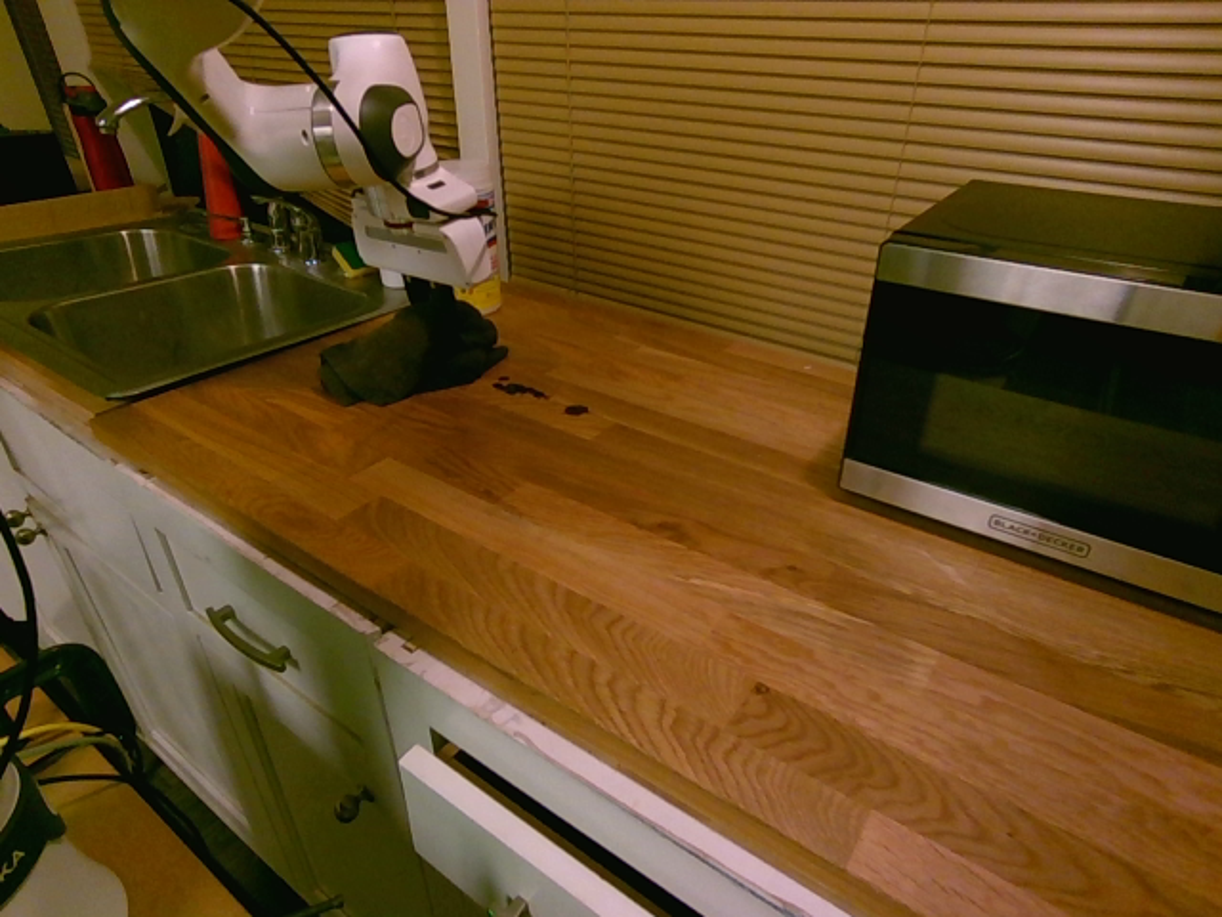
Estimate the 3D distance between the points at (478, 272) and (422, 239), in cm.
7.6
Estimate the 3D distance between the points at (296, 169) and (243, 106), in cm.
6.5
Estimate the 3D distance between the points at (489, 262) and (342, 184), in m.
0.173
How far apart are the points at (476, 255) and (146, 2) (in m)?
0.375
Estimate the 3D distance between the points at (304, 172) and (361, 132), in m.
0.074
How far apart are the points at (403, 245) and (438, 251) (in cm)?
5.9
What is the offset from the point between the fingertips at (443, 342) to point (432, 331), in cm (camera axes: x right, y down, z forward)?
-1.2, -1.3, -1.0
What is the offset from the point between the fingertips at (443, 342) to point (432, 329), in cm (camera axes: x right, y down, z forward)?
-1.2, -1.5, -1.1
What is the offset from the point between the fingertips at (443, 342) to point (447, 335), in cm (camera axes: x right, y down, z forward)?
1.0, -0.6, -2.4
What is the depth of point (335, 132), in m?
0.674
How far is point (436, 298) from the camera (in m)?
0.886
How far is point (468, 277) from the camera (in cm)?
81.6
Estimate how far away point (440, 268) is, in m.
0.839
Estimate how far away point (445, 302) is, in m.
0.893
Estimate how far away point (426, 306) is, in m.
0.917
